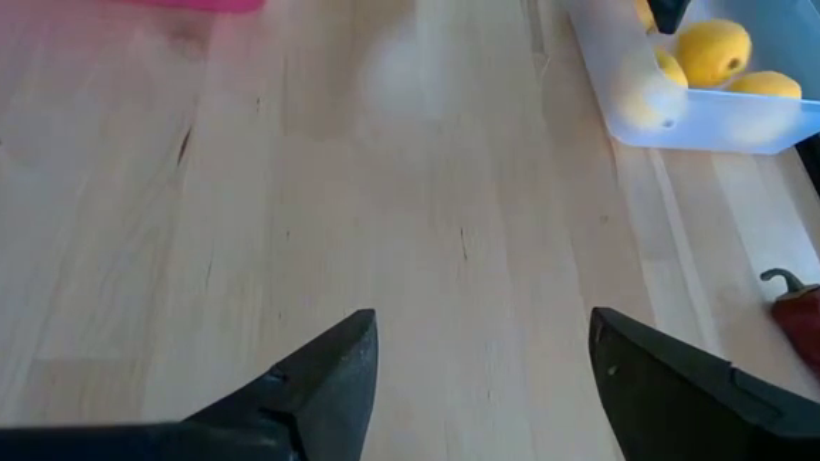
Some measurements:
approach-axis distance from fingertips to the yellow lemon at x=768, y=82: 26.6 centimeters.
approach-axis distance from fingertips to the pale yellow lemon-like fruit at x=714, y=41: 29.9 centimeters.
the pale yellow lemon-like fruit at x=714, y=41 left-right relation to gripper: Right.
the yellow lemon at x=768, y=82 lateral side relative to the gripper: Right.
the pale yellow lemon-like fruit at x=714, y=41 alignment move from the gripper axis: Right: 20.6 centimeters / up: 8.5 centimeters.
